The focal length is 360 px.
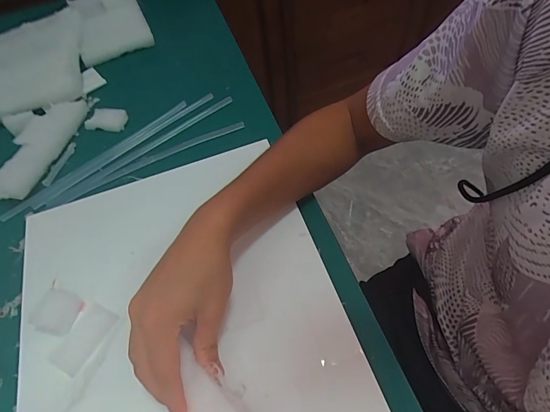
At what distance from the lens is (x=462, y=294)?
1.332 feet

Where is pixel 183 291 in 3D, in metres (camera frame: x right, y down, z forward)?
(-0.069, 0.064, 0.270)

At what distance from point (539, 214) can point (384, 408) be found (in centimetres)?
18.5

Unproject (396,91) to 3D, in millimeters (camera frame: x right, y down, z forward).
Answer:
(110, -104, 325)

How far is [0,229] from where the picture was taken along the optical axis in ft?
1.387

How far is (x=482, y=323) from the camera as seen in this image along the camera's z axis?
35.9cm

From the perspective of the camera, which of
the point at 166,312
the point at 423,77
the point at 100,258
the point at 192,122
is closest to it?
the point at 166,312

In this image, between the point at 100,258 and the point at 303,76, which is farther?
the point at 303,76

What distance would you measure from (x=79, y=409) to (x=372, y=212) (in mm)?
1127

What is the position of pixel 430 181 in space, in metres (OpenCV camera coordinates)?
(0.571, -0.090, 1.320)

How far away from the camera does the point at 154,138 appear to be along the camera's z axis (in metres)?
0.480

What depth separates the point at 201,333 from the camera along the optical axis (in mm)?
288

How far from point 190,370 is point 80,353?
12.3cm

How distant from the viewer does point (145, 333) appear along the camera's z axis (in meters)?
0.266

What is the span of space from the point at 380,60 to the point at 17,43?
1053 millimetres

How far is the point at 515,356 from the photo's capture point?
1.039 feet

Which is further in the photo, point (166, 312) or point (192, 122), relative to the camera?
point (192, 122)

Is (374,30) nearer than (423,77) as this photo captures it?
No

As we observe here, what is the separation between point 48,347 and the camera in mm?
332

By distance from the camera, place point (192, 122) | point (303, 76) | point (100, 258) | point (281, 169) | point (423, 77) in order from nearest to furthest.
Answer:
point (423, 77) < point (281, 169) < point (100, 258) < point (192, 122) < point (303, 76)

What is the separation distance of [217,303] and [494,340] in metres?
0.264

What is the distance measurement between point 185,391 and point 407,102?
0.991 feet

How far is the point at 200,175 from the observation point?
1.449ft
